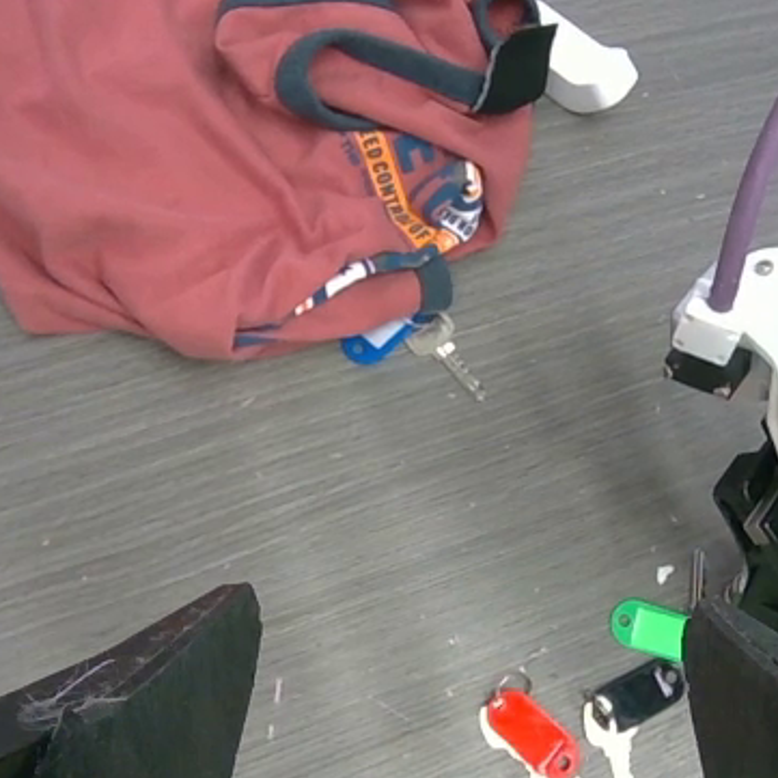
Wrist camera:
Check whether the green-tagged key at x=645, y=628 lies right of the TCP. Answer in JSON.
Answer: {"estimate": true}
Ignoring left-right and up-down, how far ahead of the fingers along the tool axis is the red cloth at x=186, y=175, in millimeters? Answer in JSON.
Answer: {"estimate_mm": 259}
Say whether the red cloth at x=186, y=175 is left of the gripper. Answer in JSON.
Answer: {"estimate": true}
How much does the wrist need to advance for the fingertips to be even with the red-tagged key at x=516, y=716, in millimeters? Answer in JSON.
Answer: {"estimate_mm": 85}
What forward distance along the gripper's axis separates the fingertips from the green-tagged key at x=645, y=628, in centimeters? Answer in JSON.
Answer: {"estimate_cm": 12.6}
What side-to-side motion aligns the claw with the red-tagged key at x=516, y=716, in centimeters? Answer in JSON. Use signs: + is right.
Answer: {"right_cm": 1.7}
